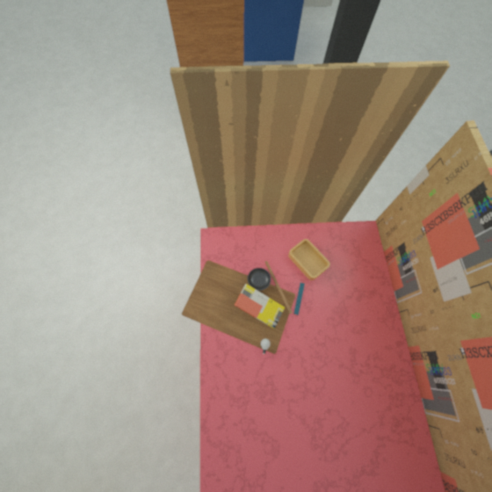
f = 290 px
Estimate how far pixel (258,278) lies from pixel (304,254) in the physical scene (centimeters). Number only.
20.2
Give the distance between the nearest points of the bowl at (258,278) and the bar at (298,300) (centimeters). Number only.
10.7
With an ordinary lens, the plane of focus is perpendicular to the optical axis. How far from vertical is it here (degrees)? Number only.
67
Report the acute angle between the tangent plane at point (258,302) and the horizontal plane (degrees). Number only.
19
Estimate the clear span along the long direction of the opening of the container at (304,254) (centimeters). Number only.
12.5
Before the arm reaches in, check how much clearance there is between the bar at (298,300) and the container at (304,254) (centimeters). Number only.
2.4
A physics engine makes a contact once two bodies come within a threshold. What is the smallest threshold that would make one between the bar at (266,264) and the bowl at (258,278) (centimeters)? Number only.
1.4
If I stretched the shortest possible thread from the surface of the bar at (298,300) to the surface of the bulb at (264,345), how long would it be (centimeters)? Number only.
13.0
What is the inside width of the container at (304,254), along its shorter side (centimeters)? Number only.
8.0
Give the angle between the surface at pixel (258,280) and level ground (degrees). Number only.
1
